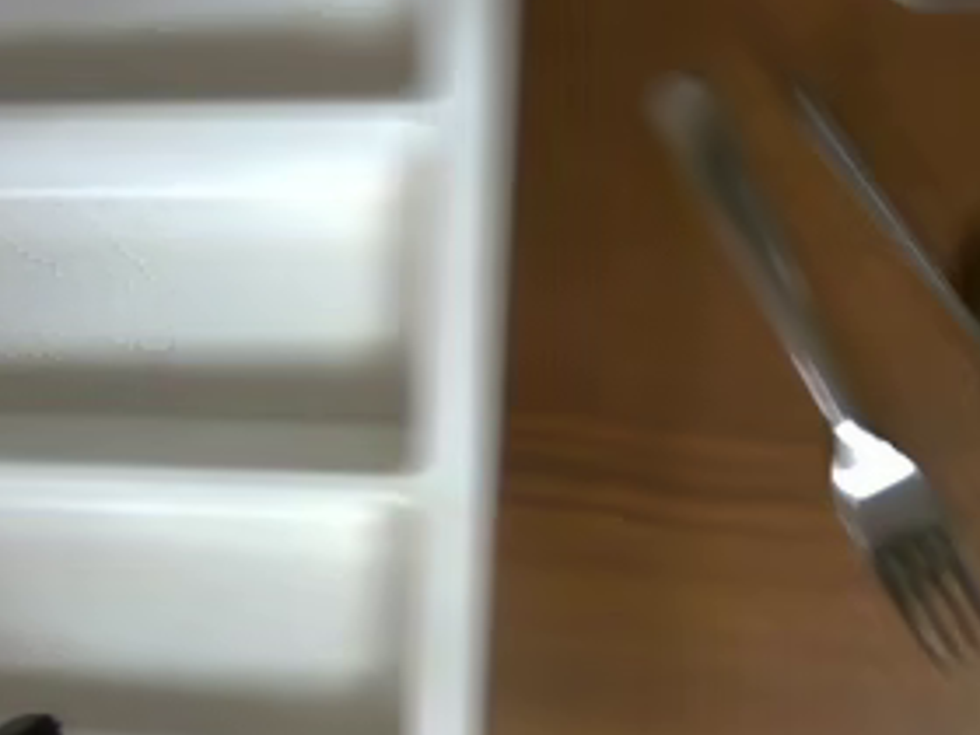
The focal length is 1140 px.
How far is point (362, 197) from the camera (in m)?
0.351
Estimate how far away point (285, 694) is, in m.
0.357
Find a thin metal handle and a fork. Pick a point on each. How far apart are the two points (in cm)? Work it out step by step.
Thin metal handle: pixel (680, 103), depth ≈ 34.0 cm
Fork: pixel (883, 491), depth ≈ 33.0 cm
Gap across the image ≈ 12.9 cm
Depth gap = 34.0 - 33.0 = 1.0 cm
Total distance = sqrt(gap across the image^2 + depth gap^2) = sqrt(12.9^2 + 1.0^2) = 12.9 cm
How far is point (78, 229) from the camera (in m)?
0.370
